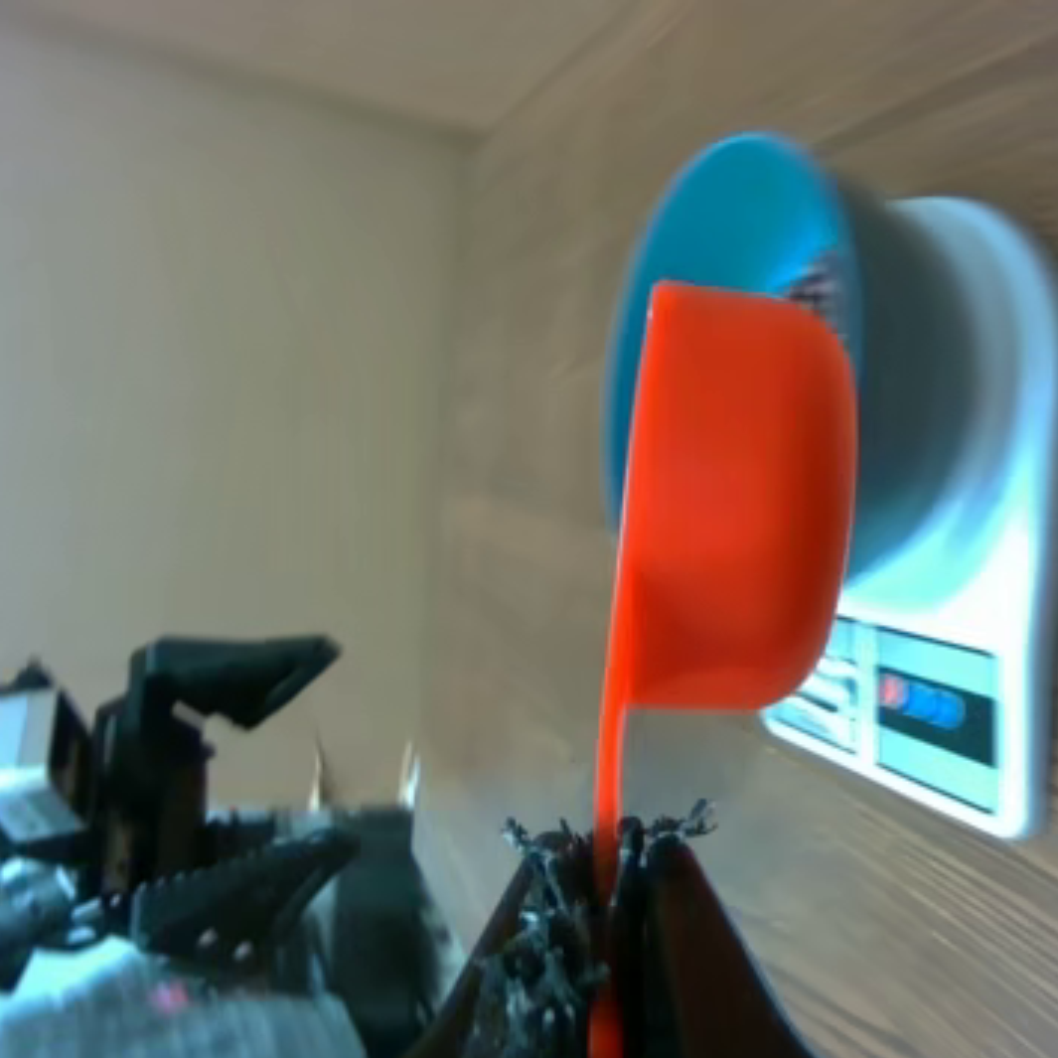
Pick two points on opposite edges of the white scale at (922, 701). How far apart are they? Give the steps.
Actual size ≈ 20.1 cm
Opposite edges: (896, 790), (1030, 236)
Size in pixels = √((1030 − 896)² + (790 − 236)²) = 570 px
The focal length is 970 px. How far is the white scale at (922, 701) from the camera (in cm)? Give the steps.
Distance = focal length × actual size / size in pixels = 970 × 20.1 / 570 = 34.2 cm
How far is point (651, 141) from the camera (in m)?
0.639
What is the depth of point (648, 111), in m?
0.647
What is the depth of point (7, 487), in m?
0.890
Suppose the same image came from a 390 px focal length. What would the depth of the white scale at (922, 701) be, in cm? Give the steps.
Distance = focal length × actual size / size in pixels = 390 × 20.1 / 570 = 13.8 cm
